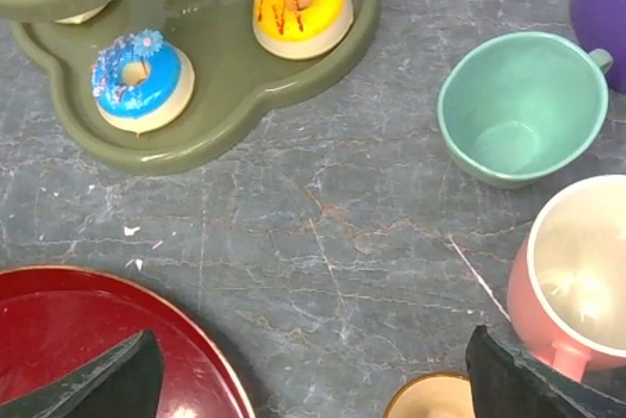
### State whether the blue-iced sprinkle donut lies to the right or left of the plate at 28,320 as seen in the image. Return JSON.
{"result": "right"}

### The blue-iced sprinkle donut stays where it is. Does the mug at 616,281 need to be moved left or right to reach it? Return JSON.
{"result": "left"}

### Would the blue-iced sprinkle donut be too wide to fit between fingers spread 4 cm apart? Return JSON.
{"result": true}

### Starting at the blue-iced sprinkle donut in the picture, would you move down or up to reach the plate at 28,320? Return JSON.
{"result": "down"}

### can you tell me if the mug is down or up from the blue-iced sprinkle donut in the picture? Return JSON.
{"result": "down"}

